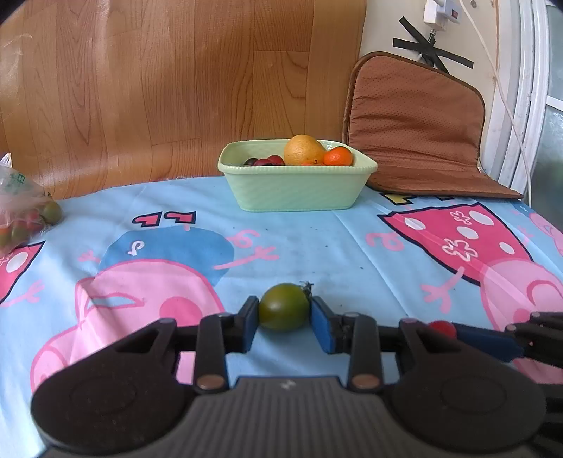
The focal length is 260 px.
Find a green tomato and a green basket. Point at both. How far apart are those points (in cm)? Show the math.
Green tomato: pixel (284, 307), depth: about 13.5 cm
Green basket: pixel (292, 190), depth: about 25.6 cm
Offset in the image plane: about 8.5 cm
Depth offset = 25.6 - 13.5 = 12.1 cm
Distance = sqrt(offset in the image plane^2 + depth offset^2) = sqrt(8.5^2 + 12.1^2) = 14.8 cm
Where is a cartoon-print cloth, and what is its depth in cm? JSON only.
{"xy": [352, 247], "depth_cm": 22.5}
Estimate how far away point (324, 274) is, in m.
0.195
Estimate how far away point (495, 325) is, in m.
0.145
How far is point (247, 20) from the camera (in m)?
0.278
